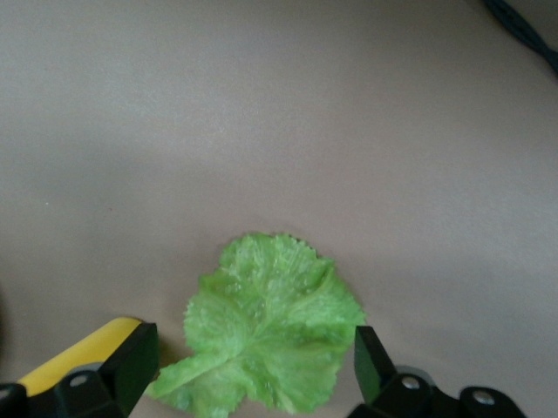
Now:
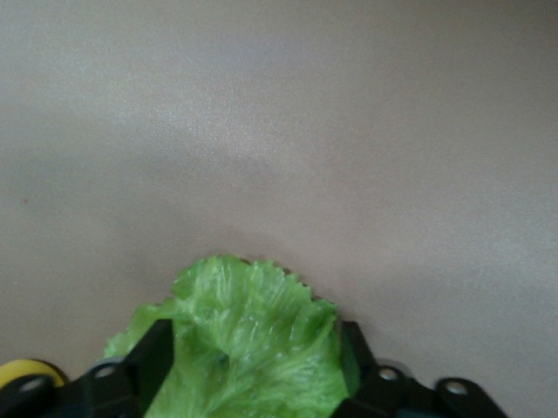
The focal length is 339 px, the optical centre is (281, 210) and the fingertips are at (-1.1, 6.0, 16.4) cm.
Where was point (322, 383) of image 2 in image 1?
[328, 308]
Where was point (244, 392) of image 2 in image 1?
[278, 320]
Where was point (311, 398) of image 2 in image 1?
[322, 317]
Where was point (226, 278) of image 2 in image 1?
[259, 248]
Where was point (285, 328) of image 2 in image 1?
[301, 277]
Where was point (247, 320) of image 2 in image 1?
[275, 273]
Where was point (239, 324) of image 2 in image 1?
[270, 277]
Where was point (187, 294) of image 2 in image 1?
[229, 263]
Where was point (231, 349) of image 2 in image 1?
[267, 294]
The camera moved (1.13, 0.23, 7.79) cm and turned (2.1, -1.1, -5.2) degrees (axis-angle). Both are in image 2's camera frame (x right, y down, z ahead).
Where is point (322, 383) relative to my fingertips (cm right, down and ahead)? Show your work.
In image 1: (328, 308)
Lens distortion: small
Corrected for the turn = (328, 308) rotated by (-2.1, 1.1, 5.2) degrees = (325, 326)
Parallax in y = 326 − 383 = -57 px
Pixels from centre = 326 − 210 = 116 px
Depth = (focal length × move down − pixels from centre × move ahead) ÷ parallax = (339 × 0.23 − 116 × 7.79) ÷ (-57) = (77.97 − 903.64) ÷ (-57) = -825.67 ÷ (-57) = 14.5 cm
Right of the camera = (x − centre x) × depth ÷ focal length = (322 − 281) × 14.5 ÷ 339 = 1.8 cm
Down from the camera = (y − centre y) × depth ÷ focal length = (383 − 210) × 14.5 ÷ 339 = 7.4 cm
From the fingertips = (right, down, depth) − fingertips = (1.8, 7.4, 14.5) − (-1.1, 6.0, 16.4) = (2.9, 1.4, -1.9) cm
Between the fingers? maybe
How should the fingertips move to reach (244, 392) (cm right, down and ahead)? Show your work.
In image 1: (278, 320)
Lens distortion: small
Corrected for the turn = (278, 320) rotated by (-2.1, 1.1, 5.2) degrees = (274, 333)
Parallax in y = 333 − 392 = -59 px
Pixels from centre = 333 − 210 = 123 px
Depth = (focal length × move down − pixels from centre × move ahead) ÷ parallax = (339 × 0.23 − 123 × 7.79) ÷ (-59) = (77.97 − 958.17) ÷ (-59) = -880.2 ÷ (-59) = 14.9 cm
Right of the camera = (x − centre x) × depth ÷ focal length = (244 − 281) × 14.9 ÷ 339 = -1.6 cm
Down from the camera = (y − centre y) × depth ÷ focal length = (392 − 210) × 14.9 ÷ 339 = 8.0 cm
From the fingertips = (right, down, depth) − fingertips = (-1.6, 8.0, 14.9) − (-1.1, 6.0, 16.4) = (-0.5, 2.0, -1.5) cm
Between the fingers? no
